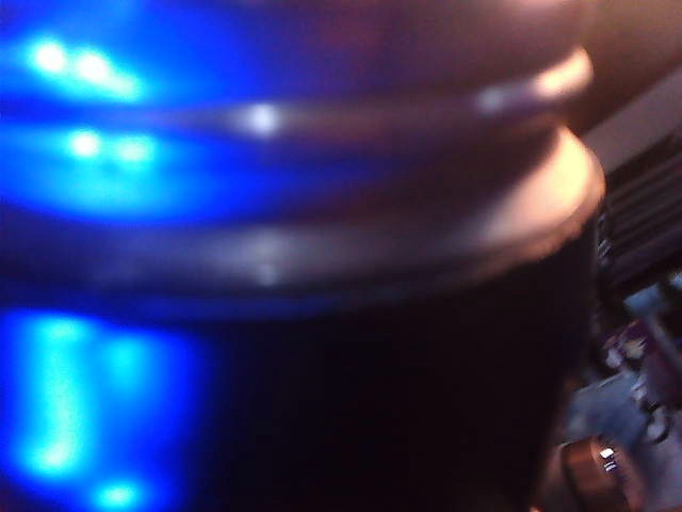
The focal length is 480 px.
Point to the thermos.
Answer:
[321, 321]

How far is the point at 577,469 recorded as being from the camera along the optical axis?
390 mm

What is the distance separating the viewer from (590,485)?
37.9 cm
